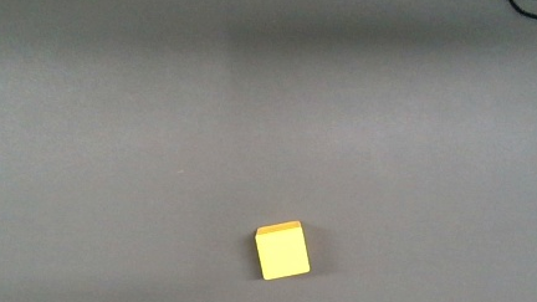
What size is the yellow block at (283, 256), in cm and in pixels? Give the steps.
True size ~ 5.7 cm
Edge pixels: (277, 225), (287, 276)
Apparent size = sqrt((287 - 277)**2 + (276 - 225)**2) = 52 px
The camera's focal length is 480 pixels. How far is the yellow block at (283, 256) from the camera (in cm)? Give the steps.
Distance = focal length * true size / apparent size = 480 * 5.7 / 52 = 52.6 cm
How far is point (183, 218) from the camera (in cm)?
56.5
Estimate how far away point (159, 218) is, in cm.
56.6
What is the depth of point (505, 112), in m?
0.54
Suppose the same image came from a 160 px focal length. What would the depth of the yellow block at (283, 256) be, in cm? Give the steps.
Distance = focal length * true size / apparent size = 160 * 5.7 / 52 = 17.5 cm
